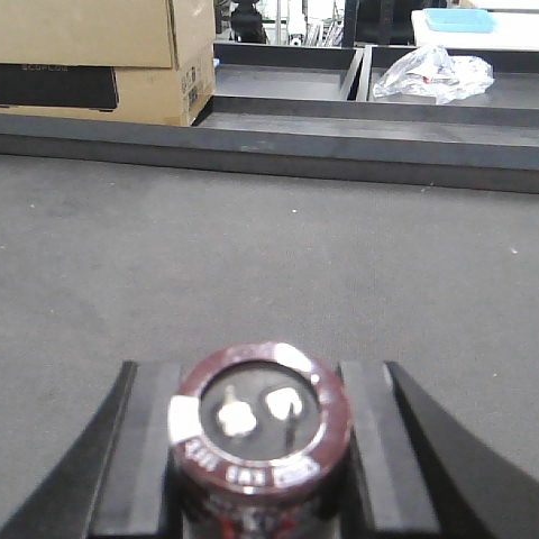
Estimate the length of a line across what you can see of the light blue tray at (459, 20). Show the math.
True span ≈ 25.3 cm
Edge pixels: (425, 19), (494, 21)
Span in pixels = √((494 - 425)² + (21 - 19)²) = 69 px
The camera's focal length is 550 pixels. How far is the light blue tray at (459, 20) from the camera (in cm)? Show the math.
Depth = focal length × true span / span in pixels = 550 × 25.3 / 69 = 201.7 cm
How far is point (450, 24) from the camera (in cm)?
208.8
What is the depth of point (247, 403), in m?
0.093
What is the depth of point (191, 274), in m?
0.712
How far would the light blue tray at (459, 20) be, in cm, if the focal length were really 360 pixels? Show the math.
Depth = focal length × true span / span in pixels = 360 × 25.3 / 69 = 132.0 cm
